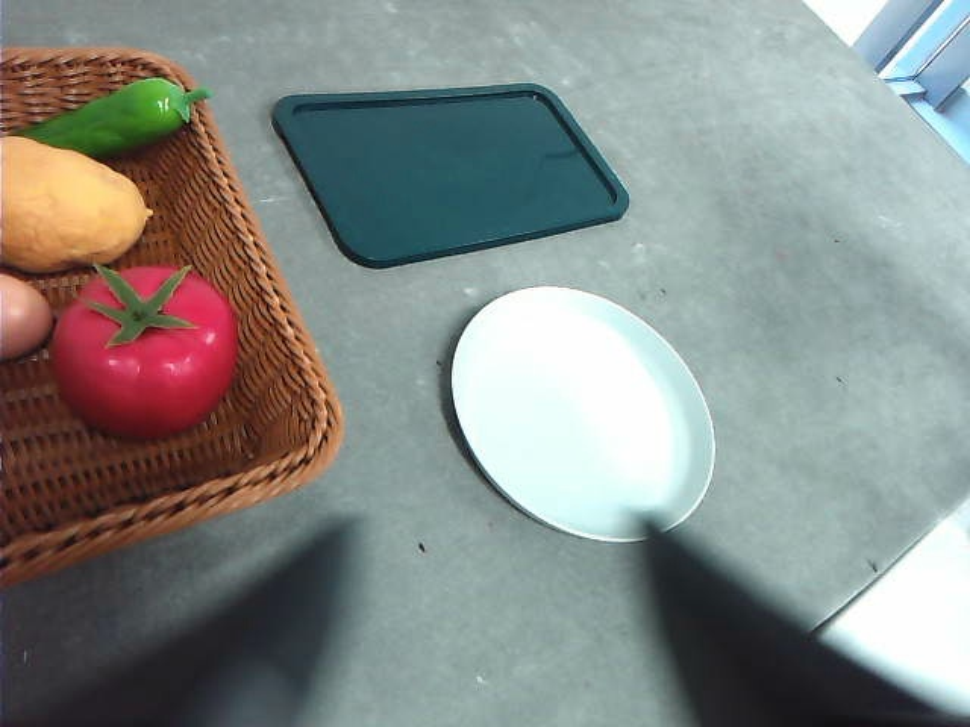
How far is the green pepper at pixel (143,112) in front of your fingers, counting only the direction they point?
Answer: ~302 millimetres
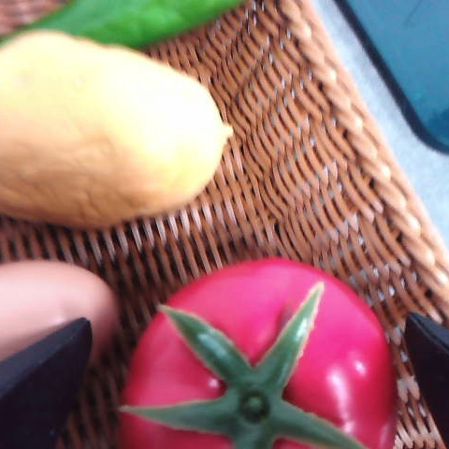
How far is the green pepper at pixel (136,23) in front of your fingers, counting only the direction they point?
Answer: ~84 millimetres
